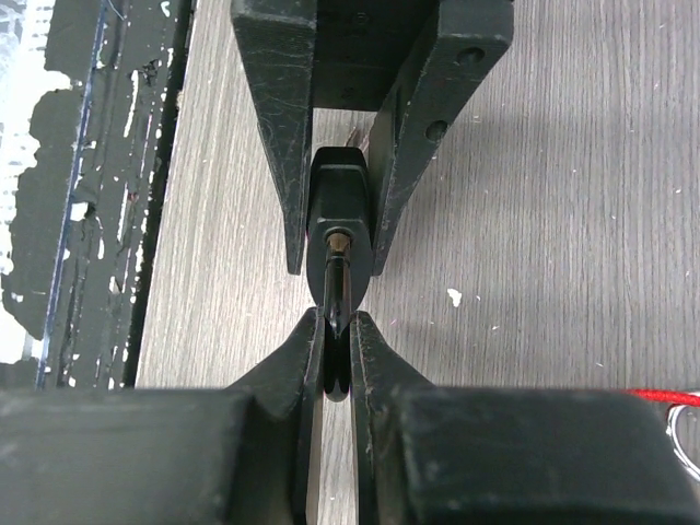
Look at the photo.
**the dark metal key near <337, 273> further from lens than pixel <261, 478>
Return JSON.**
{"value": true}

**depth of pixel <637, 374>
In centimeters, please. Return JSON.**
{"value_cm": 22.1}

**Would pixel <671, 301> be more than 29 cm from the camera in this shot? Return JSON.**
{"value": false}

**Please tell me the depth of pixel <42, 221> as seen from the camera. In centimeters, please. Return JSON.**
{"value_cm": 29.6}

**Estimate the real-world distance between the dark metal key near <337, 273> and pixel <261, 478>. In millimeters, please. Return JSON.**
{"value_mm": 95}

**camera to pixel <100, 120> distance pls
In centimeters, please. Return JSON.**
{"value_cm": 30.1}

